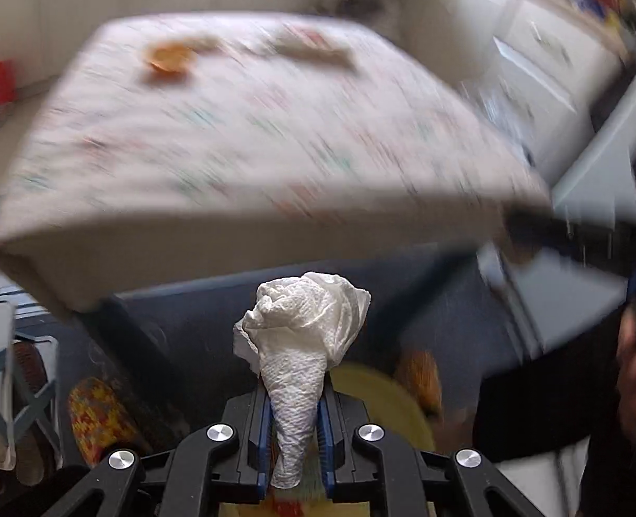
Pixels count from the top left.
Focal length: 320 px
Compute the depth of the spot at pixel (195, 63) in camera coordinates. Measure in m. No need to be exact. approx. 0.28 meters
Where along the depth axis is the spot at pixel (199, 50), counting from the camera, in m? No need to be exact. approx. 0.30 meters
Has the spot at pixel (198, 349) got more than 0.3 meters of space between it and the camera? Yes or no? yes
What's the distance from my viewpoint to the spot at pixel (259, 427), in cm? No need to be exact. approx. 8 centimeters
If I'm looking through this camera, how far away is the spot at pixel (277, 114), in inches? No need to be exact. approx. 9 inches
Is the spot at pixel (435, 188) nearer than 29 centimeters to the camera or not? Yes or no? yes
